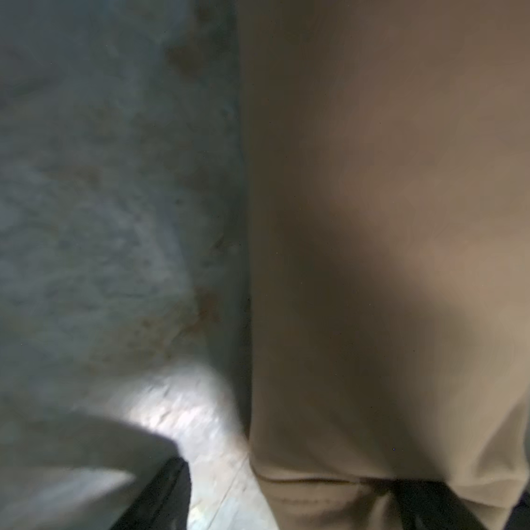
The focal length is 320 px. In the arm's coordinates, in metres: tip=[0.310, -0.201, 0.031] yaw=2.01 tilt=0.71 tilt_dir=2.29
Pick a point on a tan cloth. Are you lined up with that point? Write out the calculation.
Tan cloth: at (451, 132)
Where the gripper would land if it went straight down: (294, 463)
Error right in the image ≈ 0.006 m
Error up in the image ≈ 0.082 m
Image right, in the arm's axes = (cos(yaw), sin(yaw)) = (cos(2.01), sin(2.01)) = (-0.425, 0.905)
Image up, in the arm's axes = (-sin(yaw), cos(yaw)) = (-0.905, -0.425)
Move = error right · image right + error up · image up = 0.006 · (-0.425, 0.905) + 0.082 · (-0.905, -0.425) = (-0.077, -0.029) m
Goal = tip + move = (0.310, -0.201) + (-0.077, -0.029) = (0.233, -0.230) m
Length of the move = √((-0.077)² + (-0.029)²) = 0.082 m
Lined up (within 0.02 m)? 0.082 ≥ 0.02, so no
